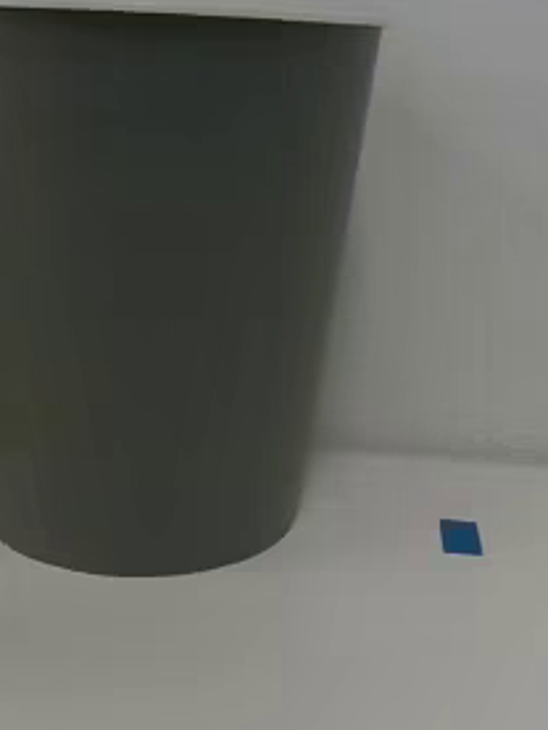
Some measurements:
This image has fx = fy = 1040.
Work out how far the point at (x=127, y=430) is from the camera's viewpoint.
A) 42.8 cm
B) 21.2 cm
A) 42.8 cm
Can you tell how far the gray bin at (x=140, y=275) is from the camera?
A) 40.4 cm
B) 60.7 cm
A) 40.4 cm
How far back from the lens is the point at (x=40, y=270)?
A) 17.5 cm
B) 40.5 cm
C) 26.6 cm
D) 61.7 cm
B) 40.5 cm
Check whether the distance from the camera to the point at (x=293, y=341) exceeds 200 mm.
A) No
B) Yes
B) Yes
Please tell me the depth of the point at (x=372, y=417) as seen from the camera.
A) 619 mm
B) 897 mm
A) 619 mm
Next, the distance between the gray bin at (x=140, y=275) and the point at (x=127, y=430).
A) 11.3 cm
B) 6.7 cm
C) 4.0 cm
B) 6.7 cm
